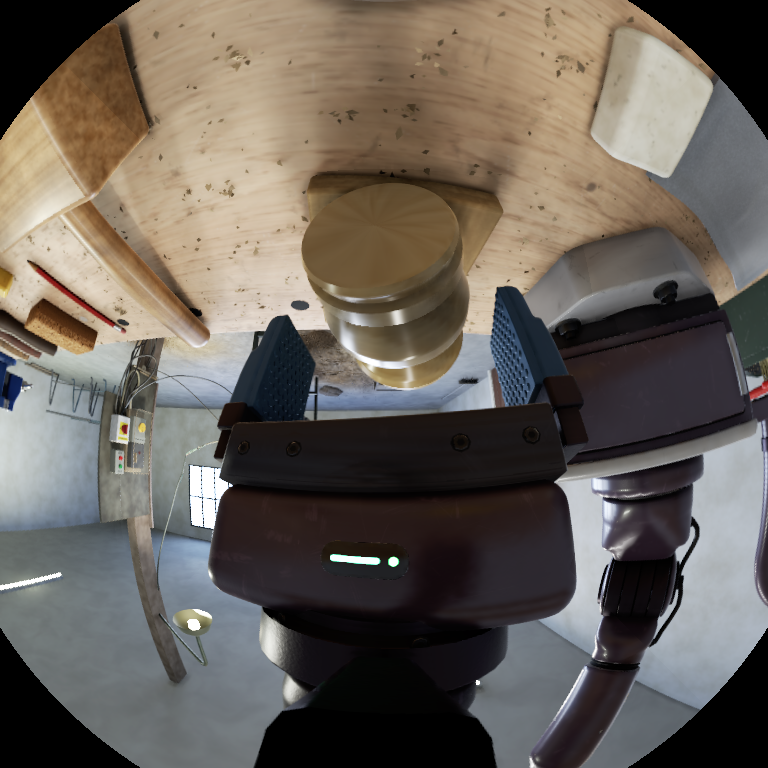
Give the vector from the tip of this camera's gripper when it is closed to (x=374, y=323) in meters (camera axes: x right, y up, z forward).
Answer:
(-0.008, -0.003, -0.025)

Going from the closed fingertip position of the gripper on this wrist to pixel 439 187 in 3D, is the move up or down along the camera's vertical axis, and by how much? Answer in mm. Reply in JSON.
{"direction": "up", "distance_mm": 81}

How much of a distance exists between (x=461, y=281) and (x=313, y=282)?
0.216ft

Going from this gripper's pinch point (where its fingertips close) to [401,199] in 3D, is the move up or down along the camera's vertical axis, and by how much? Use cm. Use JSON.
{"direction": "up", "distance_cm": 5.0}

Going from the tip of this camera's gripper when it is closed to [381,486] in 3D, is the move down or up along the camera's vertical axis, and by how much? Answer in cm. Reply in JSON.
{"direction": "down", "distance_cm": 5.0}

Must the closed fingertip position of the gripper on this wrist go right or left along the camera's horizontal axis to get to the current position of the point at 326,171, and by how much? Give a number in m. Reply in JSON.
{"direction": "left", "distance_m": 0.036}

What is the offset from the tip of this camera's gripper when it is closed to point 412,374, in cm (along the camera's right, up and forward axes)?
(1.3, -2.1, 4.3)

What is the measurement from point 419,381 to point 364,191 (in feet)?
0.38

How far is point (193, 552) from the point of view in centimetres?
362.0

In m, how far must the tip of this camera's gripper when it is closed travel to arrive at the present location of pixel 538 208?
0.13

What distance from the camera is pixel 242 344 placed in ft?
7.57

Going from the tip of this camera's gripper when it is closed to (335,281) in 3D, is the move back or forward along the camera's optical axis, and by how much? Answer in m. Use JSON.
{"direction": "back", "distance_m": 0.039}

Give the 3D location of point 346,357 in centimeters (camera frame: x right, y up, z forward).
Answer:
(-38.2, 27.0, 276.8)

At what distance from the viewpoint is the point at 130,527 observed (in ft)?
3.53

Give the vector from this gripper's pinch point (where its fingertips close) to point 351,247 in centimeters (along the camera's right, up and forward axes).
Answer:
(-1.7, 2.4, -3.5)

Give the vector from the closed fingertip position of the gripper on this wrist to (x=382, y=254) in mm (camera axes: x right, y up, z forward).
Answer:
(-5, 19, -39)

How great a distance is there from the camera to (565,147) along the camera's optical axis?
8.5cm

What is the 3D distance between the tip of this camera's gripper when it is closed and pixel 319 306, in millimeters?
150

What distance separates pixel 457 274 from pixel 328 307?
5.3 centimetres

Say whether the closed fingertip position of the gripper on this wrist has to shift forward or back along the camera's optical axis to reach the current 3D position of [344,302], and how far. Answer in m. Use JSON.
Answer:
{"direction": "back", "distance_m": 0.030}
